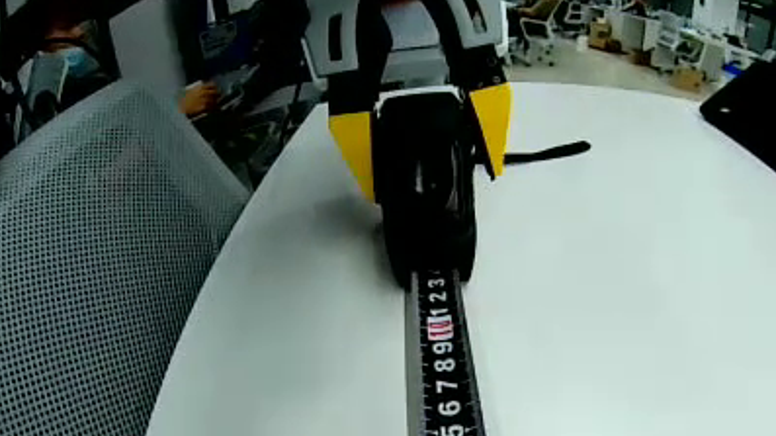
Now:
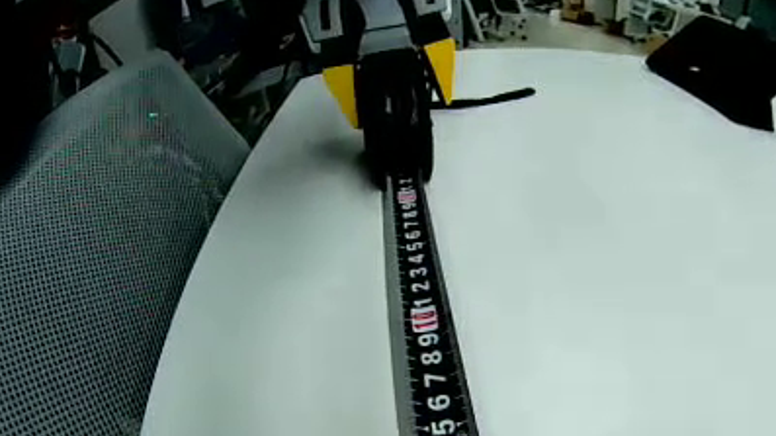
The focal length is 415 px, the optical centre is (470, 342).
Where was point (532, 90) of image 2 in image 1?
[587, 145]
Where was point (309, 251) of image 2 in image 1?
[307, 387]
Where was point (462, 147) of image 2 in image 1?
[508, 230]
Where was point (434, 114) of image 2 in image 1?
[477, 181]
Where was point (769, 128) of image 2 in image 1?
out of view
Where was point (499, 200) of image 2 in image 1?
[561, 326]
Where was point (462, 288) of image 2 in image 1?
out of view
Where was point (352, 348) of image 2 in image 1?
out of view
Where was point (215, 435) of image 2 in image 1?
out of view
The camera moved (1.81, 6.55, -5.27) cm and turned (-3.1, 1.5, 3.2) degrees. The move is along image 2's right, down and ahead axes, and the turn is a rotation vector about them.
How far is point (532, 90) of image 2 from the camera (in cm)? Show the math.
Match in image 1: (587, 145)
Lens distortion: too large to triangulate
Depth by eye ≈ 35.6 cm
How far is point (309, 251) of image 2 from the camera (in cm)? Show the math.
Match in image 1: (307, 387)
Lens distortion: too large to triangulate
Depth by eye ≈ 21.8 cm
